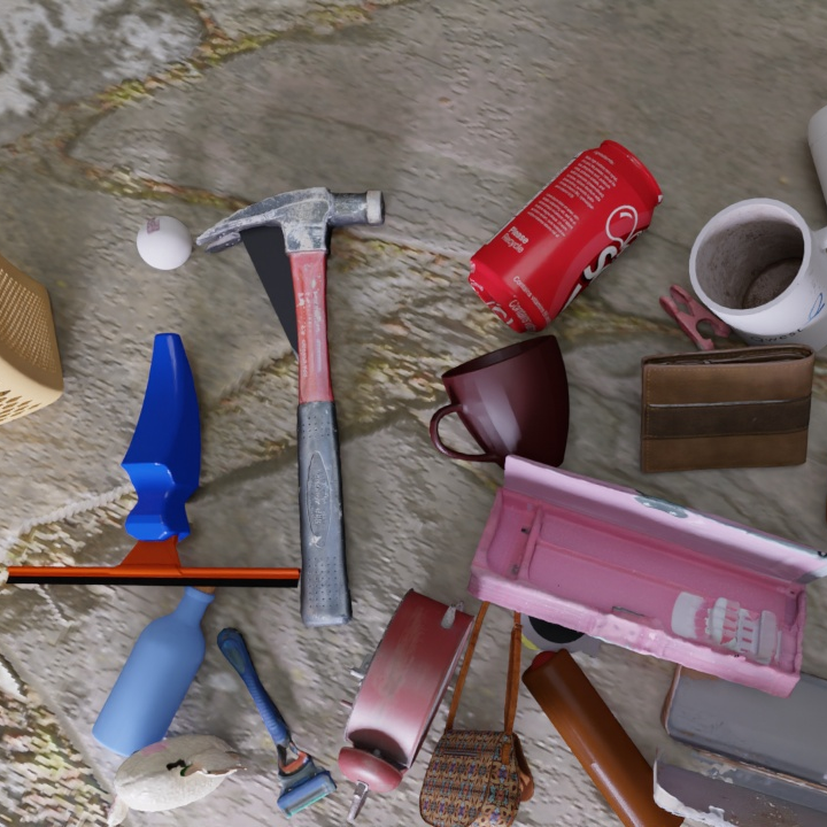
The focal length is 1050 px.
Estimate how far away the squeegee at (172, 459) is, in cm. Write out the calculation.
Opposite edges: (7, 570), (300, 570)
Physical span: about 21.5 cm
Span in pixels = 300 - 7 = 293 px
Distance from the camera = focal length * physical span / span in pixels = 1050 * 21.5 / 293 = 77.0 cm
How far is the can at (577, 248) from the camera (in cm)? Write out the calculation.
Opposite edges: (489, 307), (641, 161)
Physical span: about 15.4 cm
Span in pixels = sqrt((641 - 489)^2 + (307 - 161)^2) = 211 px
Distance from the camera = focal length * physical span / span in pixels = 1050 * 15.4 / 211 = 76.6 cm
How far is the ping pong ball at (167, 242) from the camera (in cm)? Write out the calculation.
Opposite edges: (135, 242), (192, 242)
Physical span: about 4.3 cm
Span in pixels = 192 - 135 = 57 px
Distance from the camera = focal length * physical span / span in pixels = 1050 * 4.3 / 57 = 79.2 cm
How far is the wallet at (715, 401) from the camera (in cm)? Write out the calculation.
Opposite edges: (640, 408), (810, 408)
Physical span: about 12.0 cm
Span in pixels = 810 - 640 = 170 px
Distance from the camera = focal length * physical span / span in pixels = 1050 * 12.0 / 170 = 74.1 cm
